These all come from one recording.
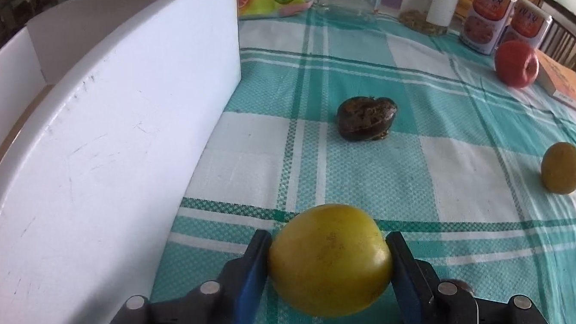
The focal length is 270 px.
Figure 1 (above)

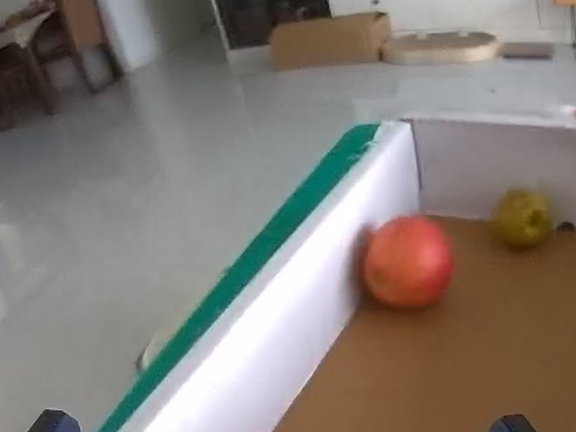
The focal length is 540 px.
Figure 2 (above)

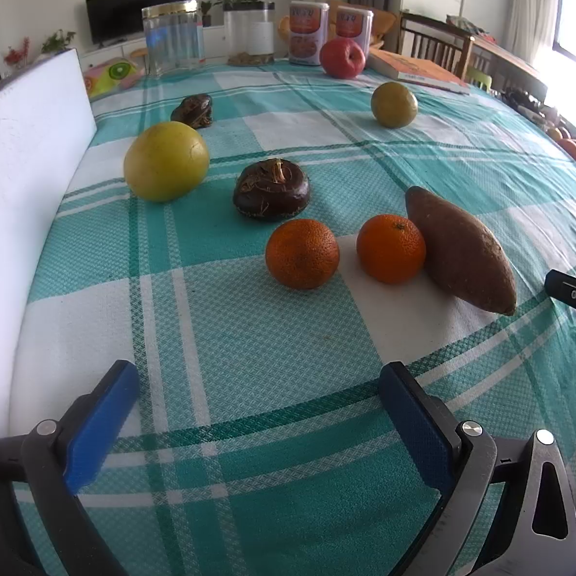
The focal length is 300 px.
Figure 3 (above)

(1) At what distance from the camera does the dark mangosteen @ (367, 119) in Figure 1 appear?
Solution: 0.169 m.
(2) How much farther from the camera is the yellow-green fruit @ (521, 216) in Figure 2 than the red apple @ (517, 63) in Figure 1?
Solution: 0.142 m.
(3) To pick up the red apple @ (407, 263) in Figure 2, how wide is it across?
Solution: 0.069 m.
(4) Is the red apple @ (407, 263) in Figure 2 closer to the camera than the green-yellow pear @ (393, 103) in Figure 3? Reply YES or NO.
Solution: NO.
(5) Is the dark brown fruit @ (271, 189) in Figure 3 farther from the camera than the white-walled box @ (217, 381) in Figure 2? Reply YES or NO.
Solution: NO.
